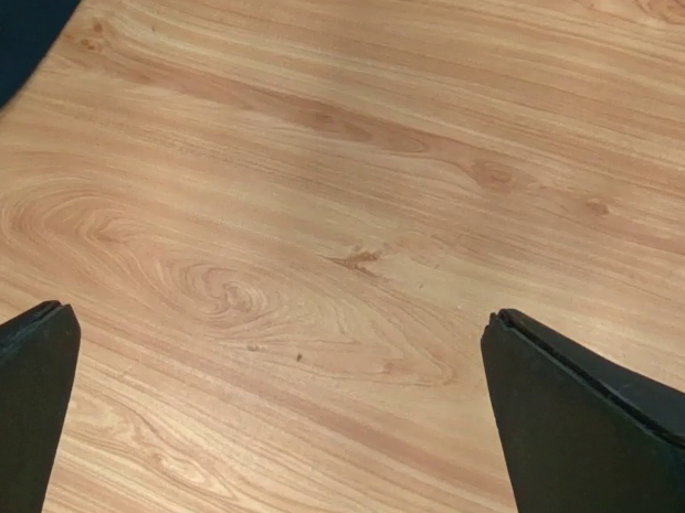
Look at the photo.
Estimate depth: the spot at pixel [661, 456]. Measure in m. The spot at pixel [661, 456] sits about 0.082 meters away.
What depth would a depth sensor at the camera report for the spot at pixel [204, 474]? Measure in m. It's about 0.357 meters away.
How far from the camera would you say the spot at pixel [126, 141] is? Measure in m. Approximately 0.375 meters.
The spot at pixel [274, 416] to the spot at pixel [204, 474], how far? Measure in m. roughly 0.048 meters
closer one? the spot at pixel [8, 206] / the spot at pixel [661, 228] The spot at pixel [661, 228], I think.
